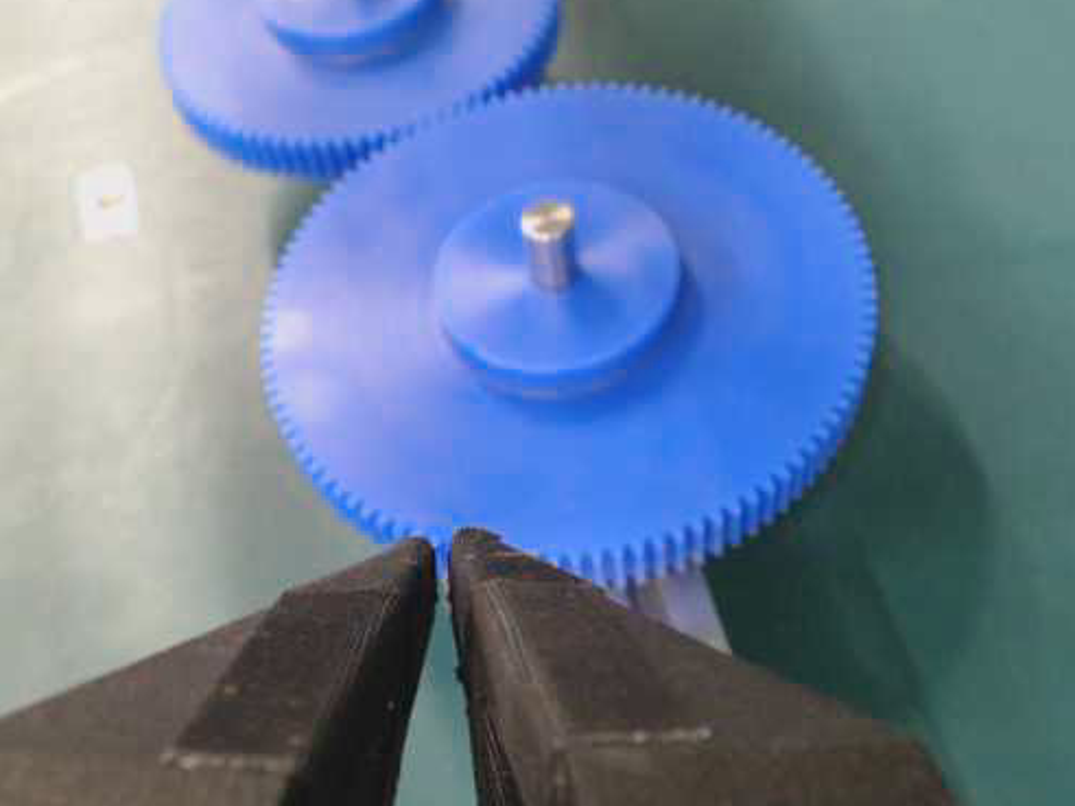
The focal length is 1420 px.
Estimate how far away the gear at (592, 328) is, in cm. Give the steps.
Real size: about 14.9 cm
Edge pixels: (278, 268), (863, 381)
Size in the image = sqrt((863 - 278)^2 + (381 - 268)^2) = 596 px
Depth = focal length * real size / size in the image = 1420 * 14.9 / 596 = 35.5 cm
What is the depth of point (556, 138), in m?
0.375
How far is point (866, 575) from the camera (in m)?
0.356
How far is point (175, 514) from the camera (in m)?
0.400
